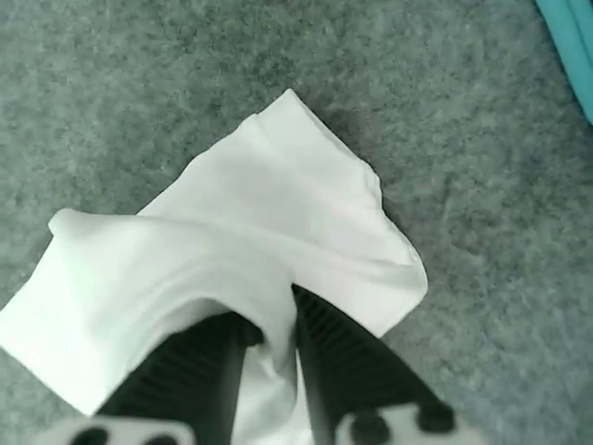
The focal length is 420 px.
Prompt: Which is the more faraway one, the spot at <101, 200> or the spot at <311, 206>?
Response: the spot at <101, 200>

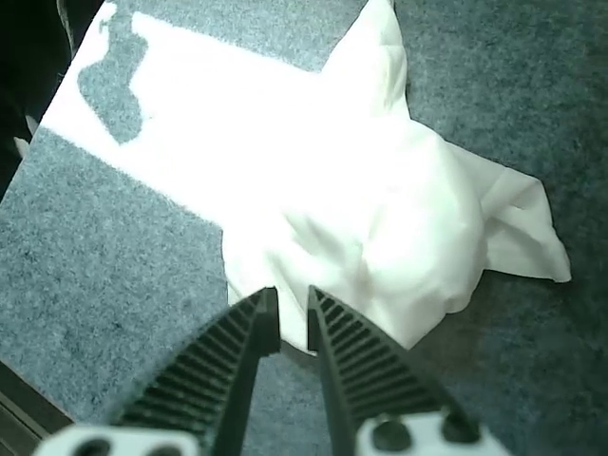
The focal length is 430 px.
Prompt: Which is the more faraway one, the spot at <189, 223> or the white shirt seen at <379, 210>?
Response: the spot at <189, 223>

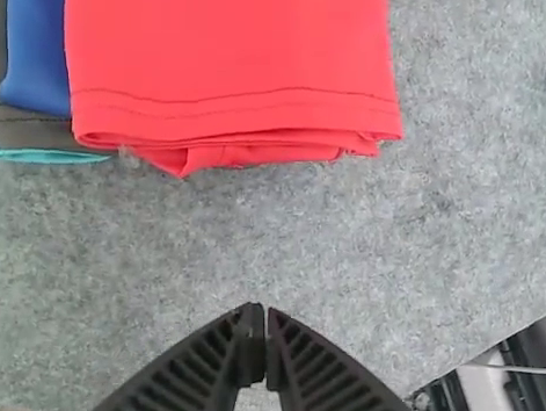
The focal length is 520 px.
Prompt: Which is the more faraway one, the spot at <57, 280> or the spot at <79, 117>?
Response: the spot at <57, 280>

